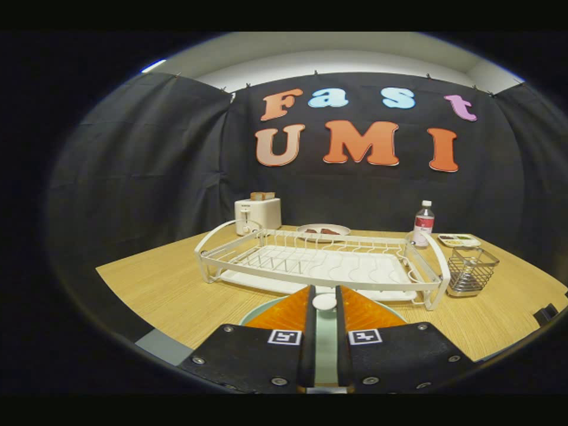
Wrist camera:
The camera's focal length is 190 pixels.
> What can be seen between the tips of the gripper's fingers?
A small white rounded object
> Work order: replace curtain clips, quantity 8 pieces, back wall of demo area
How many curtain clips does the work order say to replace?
The work order says to replace 8 pieces.
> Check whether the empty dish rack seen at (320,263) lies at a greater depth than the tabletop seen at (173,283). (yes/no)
yes
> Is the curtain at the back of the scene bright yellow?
No, the curtain is black.
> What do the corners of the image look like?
They are dark because of the wide, fisheye-style view.
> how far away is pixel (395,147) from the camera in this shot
72.0 centimetres or so.
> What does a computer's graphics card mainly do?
It processes and produces the images shown on a display.
